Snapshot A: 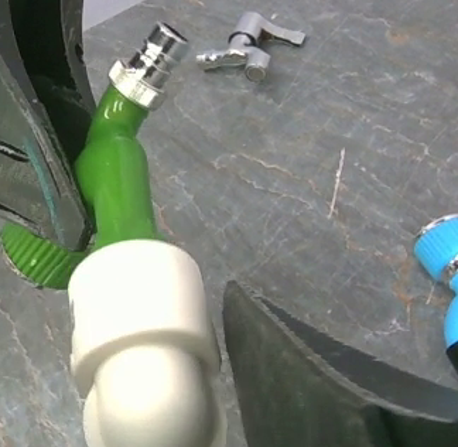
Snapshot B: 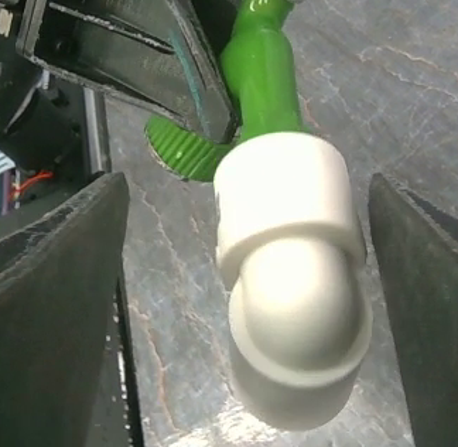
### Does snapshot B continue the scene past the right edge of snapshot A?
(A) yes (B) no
B

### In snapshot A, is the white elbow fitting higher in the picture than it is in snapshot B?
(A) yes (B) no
B

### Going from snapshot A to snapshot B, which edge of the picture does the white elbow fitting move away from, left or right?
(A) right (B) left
B

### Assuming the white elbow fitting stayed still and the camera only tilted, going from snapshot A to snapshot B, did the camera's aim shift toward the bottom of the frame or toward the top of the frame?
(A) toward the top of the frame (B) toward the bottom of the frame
B

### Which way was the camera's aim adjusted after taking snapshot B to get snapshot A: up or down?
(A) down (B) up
B

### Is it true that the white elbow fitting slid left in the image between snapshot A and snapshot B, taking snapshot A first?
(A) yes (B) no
B

